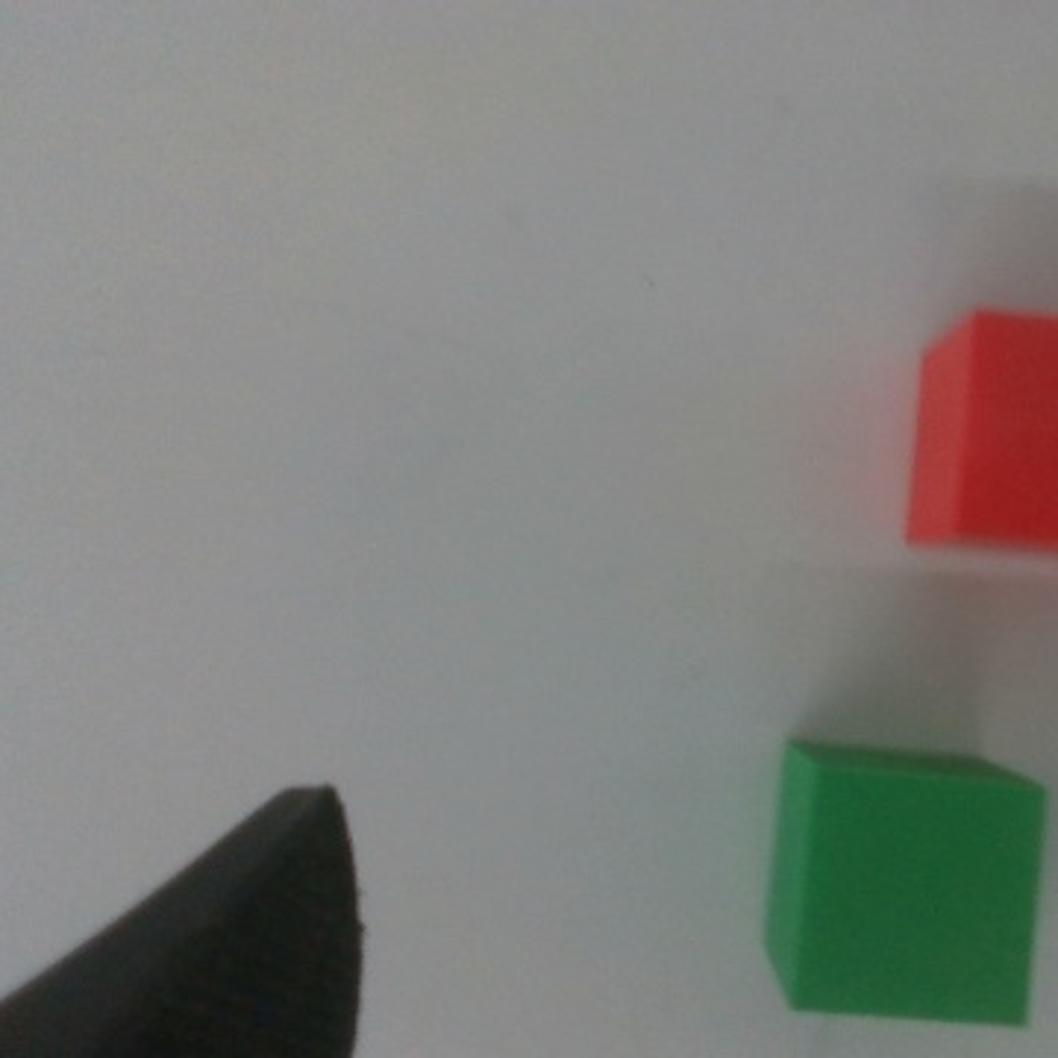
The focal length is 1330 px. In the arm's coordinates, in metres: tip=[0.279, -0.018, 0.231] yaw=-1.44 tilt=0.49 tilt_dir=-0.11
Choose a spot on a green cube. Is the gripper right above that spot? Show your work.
Green cube: at (906, 880)
Where the gripper would land: (649, 751)
Error right in the image ≈ 0.048 m
Error up in the image ≈ -0.024 m
Image right, in the arm's axes = (cos(yaw), sin(yaw)) = (cos(-1.44), sin(-1.44)) = (0.130, -0.991)
Image up, in the arm's axes = (-sin(yaw), cos(yaw)) = (0.991, 0.130)
Move = error right × image right + error up × image up = 0.048 × (0.130, -0.991) + (-0.024) × (0.991, 0.130) = (-0.018, -0.051) m
Target = tip + move = (0.279, -0.018) + (-0.018, -0.051) = (0.261, -0.069) m
Length of the move = √((-0.018)² + (-0.051)²) = 0.054 m
Lined up (within 0.02 m)? 0.054 ≥ 0.02, so no
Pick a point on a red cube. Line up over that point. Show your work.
Red cube: at (1053, 430)
Where the gripper would land: (649, 751)
Error right in the image ≈ 0.084 m
Error up in the image ≈ 0.068 m
Image right, in the arm's axes = (cos(yaw), sin(yaw)) = (cos(-1.44), sin(-1.44)) = (0.130, -0.991)
Image up, in the arm's axes = (-sin(yaw), cos(yaw)) = (0.991, 0.130)
Move = error right × image right + error up × image up = 0.084 × (0.130, -0.991) + 0.068 × (0.991, 0.130) = (0.078, -0.074) m
Target = tip + move = (0.279, -0.018) + (0.078, -0.074) = (0.357, -0.092) m
Length of the move = √(0.078² + (-0.074)²) = 0.108 m
Already lined up (within 0.02 m)? 0.108 ≥ 0.02, so no
